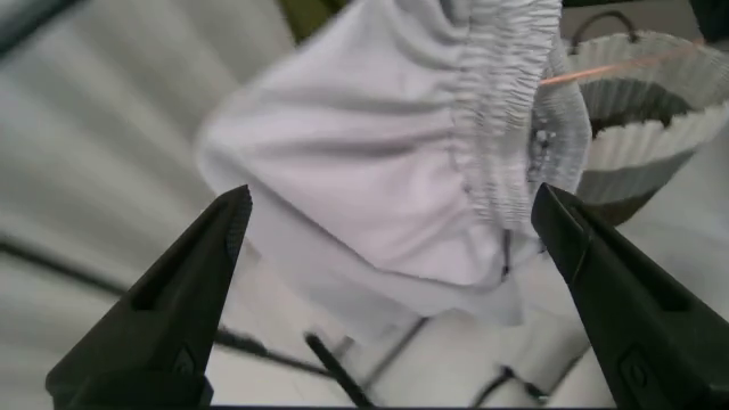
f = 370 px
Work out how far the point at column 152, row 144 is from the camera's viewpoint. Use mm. 1079mm
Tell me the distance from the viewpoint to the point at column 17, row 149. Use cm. 88.9cm
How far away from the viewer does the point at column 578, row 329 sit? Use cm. 103.2cm
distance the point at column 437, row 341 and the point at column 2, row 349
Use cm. 130.1cm
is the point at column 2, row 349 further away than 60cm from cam yes
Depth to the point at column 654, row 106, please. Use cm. 102.9cm
